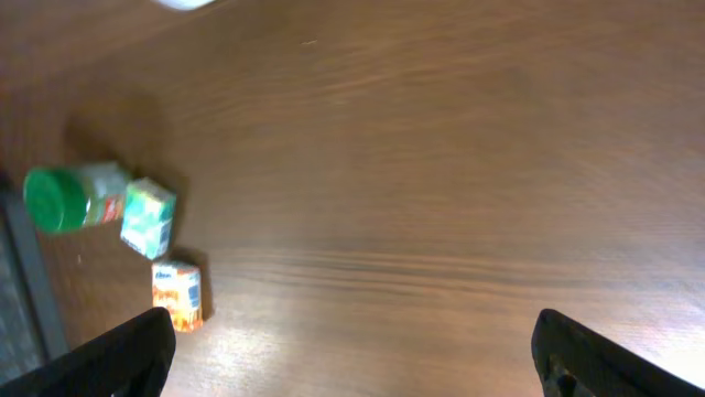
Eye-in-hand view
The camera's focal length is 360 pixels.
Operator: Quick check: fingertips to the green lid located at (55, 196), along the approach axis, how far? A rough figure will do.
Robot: 10 inches
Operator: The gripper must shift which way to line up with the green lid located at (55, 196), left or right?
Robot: Left
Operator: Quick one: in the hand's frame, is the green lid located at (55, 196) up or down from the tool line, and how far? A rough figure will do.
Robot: 3 inches down
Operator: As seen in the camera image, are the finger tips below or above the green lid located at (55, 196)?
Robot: Below
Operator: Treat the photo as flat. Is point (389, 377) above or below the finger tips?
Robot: Below
